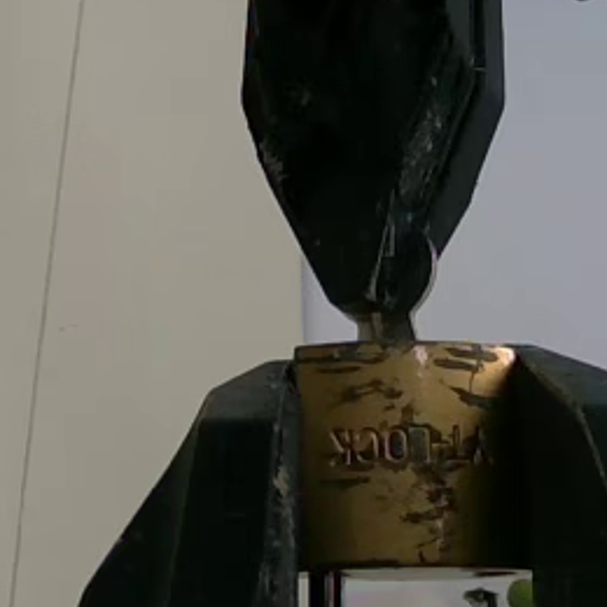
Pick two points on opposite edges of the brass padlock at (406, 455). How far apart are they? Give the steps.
True span ≈ 2.2 cm
Edge pixels: (406, 344), (406, 566)
Apparent span = 566 - 344 = 222 px
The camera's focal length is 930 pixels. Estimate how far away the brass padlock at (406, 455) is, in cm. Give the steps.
Depth = focal length × true span / apparent span = 930 × 2.2 / 222 = 9.2 cm
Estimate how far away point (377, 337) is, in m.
0.104
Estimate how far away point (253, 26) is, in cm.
10.8
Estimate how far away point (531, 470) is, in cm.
9.2
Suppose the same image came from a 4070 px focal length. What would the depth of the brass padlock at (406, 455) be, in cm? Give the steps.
Depth = focal length × true span / apparent span = 4070 × 2.2 / 222 = 40.3 cm
